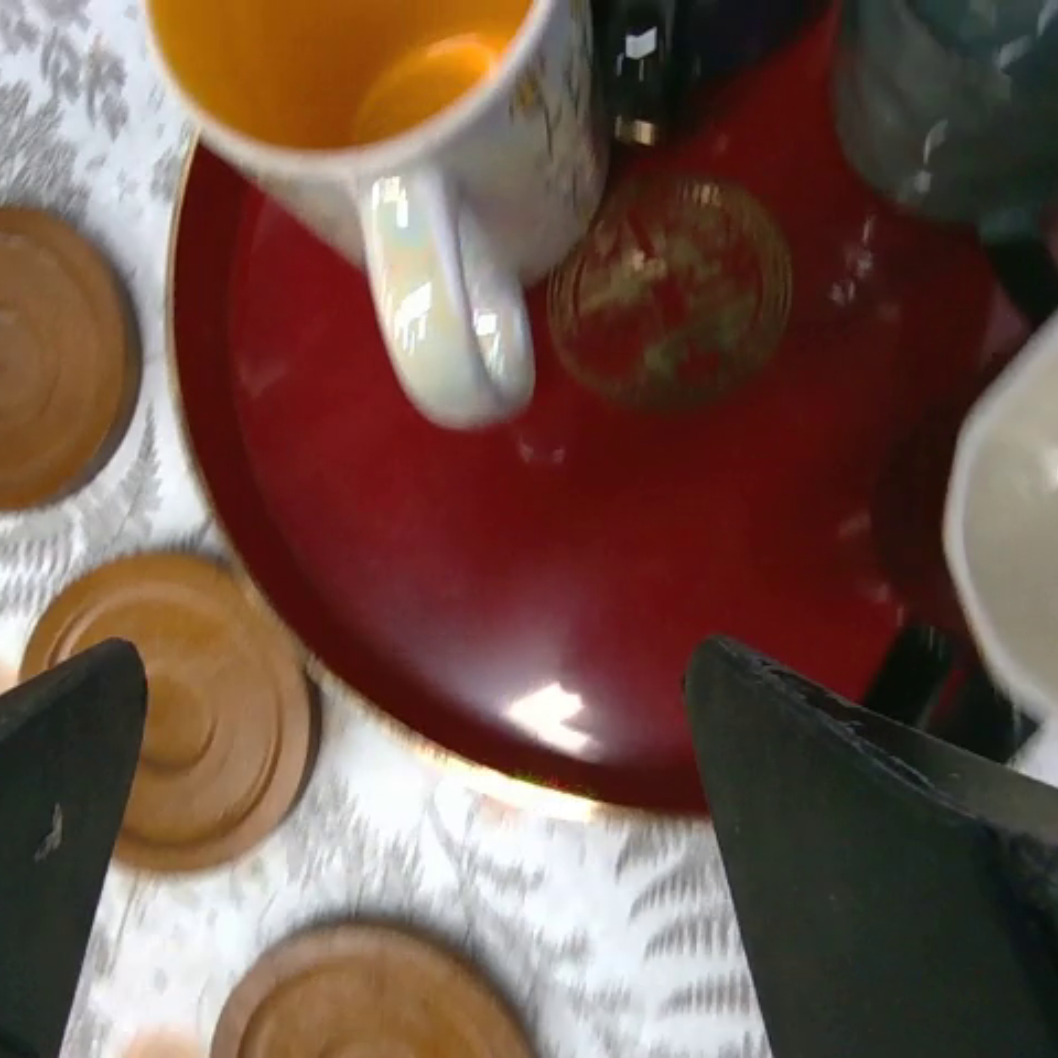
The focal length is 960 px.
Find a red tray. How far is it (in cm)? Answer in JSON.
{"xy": [503, 567], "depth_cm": 29.4}
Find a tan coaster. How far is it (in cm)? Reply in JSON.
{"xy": [232, 726], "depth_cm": 31.2}
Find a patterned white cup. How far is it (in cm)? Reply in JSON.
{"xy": [452, 208], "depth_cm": 18.8}
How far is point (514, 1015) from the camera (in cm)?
29.7
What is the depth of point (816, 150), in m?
0.270
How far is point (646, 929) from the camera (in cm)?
28.8
